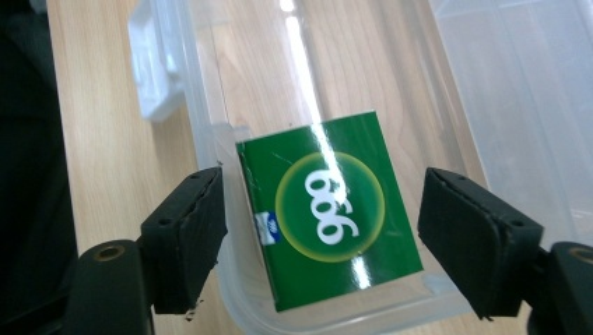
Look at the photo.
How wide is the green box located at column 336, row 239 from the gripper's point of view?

Somewhere near 7.2 centimeters.

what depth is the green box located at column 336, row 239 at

It's roughly 14.8 centimeters from the lens.

